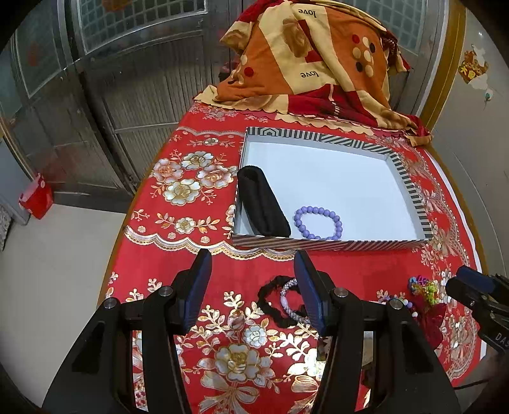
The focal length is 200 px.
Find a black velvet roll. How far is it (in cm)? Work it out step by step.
Location: (258, 200)
Opposite edges: (246, 211), (275, 197)
Apparent span = √((275 - 246)² + (211 - 197)²) = 32 px
Physical span ≈ 4.1 cm
Distance = focal length · physical span / apparent span = 200 · 4.1 / 32 = 25.6 cm
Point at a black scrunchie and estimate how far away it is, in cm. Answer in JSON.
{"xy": [280, 281], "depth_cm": 21.6}
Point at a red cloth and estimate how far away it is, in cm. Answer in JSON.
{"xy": [282, 371], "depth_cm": 16.4}
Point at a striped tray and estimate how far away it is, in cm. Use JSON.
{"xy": [283, 186], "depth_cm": 31.4}
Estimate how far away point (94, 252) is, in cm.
106.0
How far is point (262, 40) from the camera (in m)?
0.408
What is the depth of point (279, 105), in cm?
45.0
